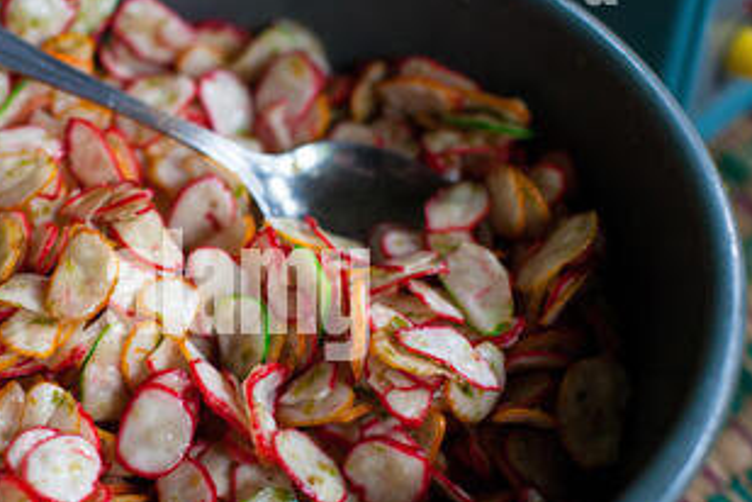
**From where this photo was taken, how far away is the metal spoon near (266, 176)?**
50.3 cm

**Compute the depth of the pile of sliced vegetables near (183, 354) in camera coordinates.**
46.1 cm

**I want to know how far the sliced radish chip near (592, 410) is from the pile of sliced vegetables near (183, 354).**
11.1 cm

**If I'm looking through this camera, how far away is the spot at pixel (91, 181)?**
49.6 cm

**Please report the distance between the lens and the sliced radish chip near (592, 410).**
44.8 cm

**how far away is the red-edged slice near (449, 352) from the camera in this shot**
45.1 cm

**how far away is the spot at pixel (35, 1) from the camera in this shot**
50.3 cm

